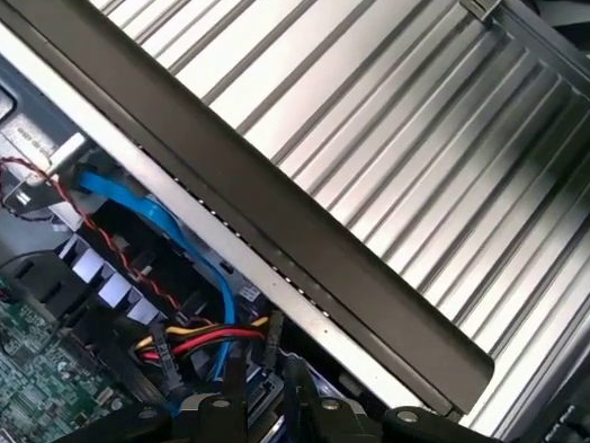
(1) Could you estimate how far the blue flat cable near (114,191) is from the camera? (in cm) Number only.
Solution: 19.9
